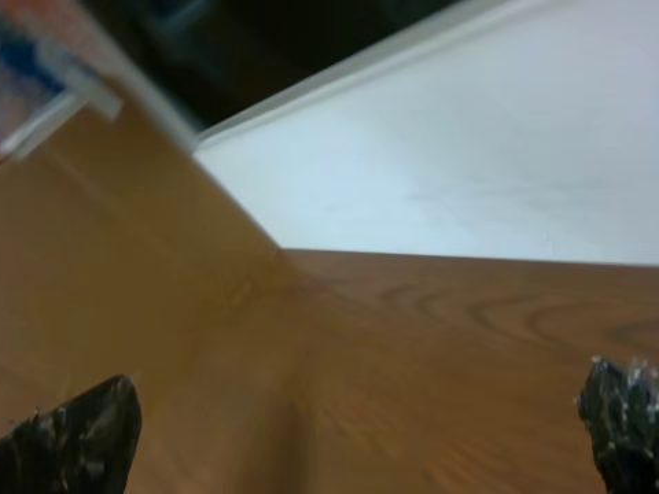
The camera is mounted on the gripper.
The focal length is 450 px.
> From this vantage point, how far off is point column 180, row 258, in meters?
1.137 metres
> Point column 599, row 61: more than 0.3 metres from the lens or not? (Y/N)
Y
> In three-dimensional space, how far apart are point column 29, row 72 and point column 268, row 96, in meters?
0.530 metres
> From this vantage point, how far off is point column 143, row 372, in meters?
1.102 metres
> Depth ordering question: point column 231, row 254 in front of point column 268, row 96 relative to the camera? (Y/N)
N
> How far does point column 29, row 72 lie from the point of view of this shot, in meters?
0.949 metres
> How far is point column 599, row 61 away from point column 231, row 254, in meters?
0.983 metres
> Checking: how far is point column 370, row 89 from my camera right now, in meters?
0.594 metres
